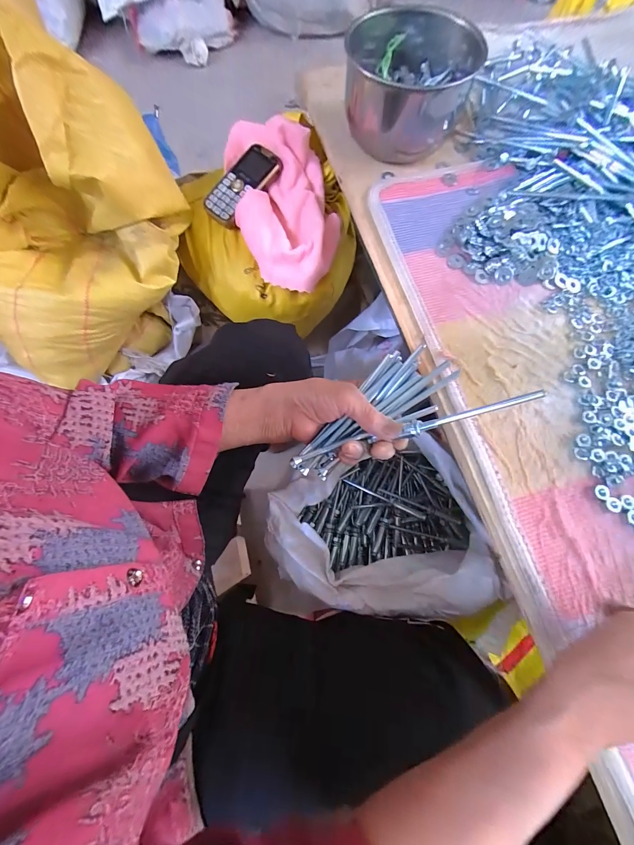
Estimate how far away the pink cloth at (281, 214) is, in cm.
45.6
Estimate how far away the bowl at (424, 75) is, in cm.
42.5
